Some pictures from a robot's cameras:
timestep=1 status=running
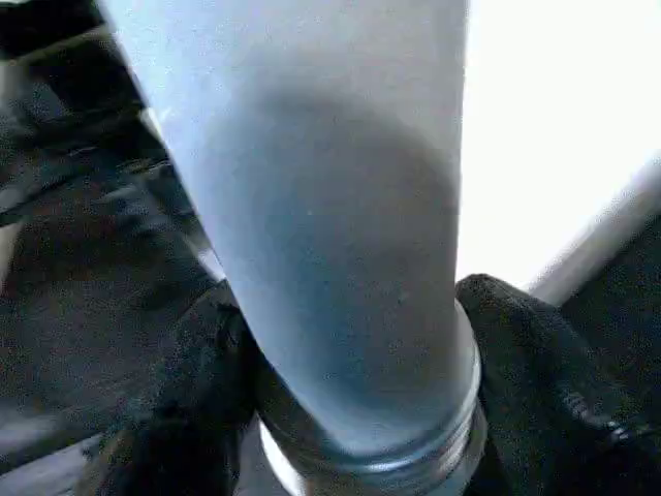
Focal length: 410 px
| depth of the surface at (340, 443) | 81 mm |
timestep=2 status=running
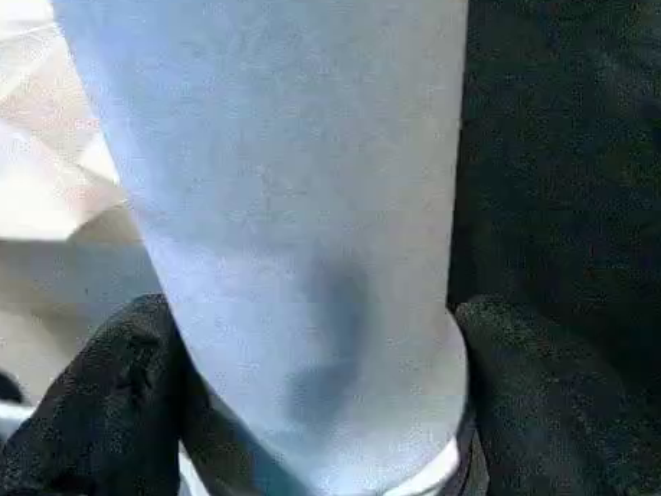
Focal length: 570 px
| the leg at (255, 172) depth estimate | 59 mm |
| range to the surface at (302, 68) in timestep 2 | 54 mm |
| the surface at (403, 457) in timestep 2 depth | 87 mm |
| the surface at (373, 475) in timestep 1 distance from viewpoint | 81 mm |
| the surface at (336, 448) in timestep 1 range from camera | 81 mm |
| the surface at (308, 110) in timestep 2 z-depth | 56 mm |
